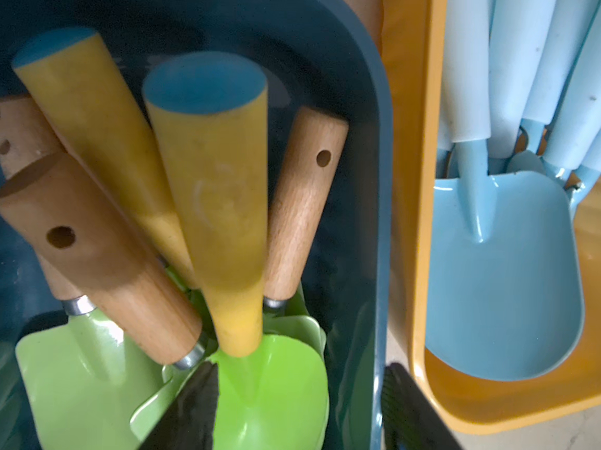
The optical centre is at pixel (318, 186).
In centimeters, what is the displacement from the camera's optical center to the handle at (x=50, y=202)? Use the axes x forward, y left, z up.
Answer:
(9.4, 6.8, -0.5)
